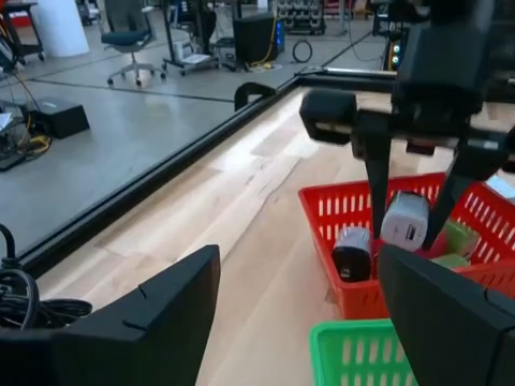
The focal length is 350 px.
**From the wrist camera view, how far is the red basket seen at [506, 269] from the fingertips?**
about 172mm

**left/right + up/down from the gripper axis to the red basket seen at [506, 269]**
right by 136mm, down by 60mm

